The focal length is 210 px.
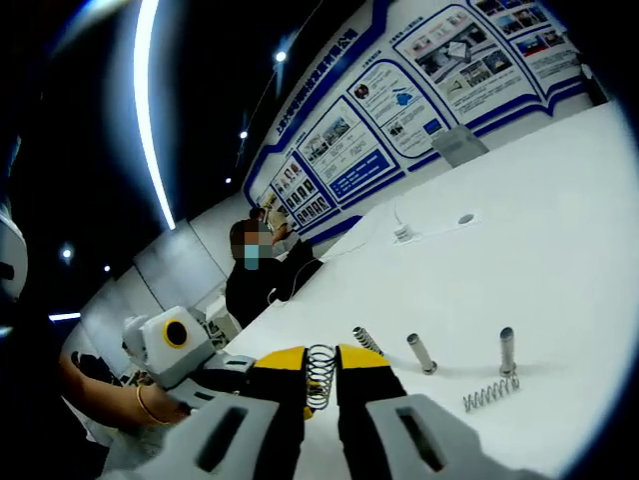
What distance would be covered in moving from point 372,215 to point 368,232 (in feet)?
0.890

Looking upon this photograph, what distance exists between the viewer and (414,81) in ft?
4.562

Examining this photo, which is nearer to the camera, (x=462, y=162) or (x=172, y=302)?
(x=462, y=162)

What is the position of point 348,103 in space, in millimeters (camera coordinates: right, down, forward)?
(294, -1642, 1984)

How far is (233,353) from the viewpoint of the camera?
22.36 inches

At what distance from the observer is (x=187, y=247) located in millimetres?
4042

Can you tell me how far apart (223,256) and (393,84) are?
4.570 m

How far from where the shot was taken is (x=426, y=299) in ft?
0.926

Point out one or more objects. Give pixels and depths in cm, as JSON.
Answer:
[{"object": "bare pin", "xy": [419, 352], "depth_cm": 16.6}]

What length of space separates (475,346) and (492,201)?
363mm

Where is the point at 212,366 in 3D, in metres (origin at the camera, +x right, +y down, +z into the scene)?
(-0.109, 0.117, 0.160)

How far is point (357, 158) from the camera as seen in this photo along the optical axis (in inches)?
95.83

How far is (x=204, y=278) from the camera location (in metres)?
4.109

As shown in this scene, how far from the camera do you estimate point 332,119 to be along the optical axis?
7.392 feet

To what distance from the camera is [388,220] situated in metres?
0.799

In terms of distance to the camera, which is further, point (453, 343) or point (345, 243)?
point (345, 243)

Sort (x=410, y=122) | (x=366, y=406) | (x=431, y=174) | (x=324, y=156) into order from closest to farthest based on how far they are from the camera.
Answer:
(x=366, y=406), (x=410, y=122), (x=431, y=174), (x=324, y=156)

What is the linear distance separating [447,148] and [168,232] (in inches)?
203.42
